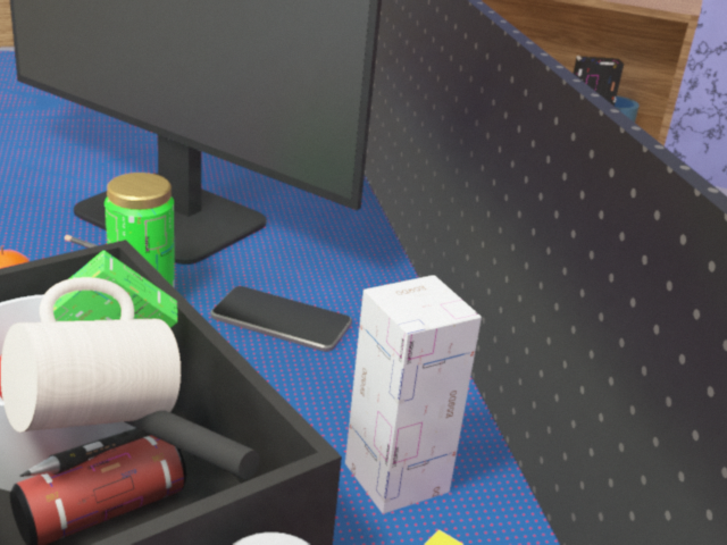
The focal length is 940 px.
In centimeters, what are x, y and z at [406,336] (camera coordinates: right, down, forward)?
(3.3, 4.9, 72.0)

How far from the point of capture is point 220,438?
0.691 m

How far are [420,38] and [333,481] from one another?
0.966 metres

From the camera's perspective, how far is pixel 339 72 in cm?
100.0

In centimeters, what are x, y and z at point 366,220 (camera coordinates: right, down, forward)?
(0.4, -7.2, 129.9)

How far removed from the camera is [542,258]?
1.078m

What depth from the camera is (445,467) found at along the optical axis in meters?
0.822

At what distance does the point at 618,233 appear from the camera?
90.7cm

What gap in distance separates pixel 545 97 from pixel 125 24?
523 mm

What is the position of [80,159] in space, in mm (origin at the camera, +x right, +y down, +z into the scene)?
(-424, -169, 1389)

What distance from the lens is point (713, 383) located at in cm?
76.5

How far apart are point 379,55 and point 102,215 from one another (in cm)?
72.4

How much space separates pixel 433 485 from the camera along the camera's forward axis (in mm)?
826

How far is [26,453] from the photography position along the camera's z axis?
2.511 ft

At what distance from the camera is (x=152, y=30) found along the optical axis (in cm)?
113.3

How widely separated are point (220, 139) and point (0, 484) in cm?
50.8
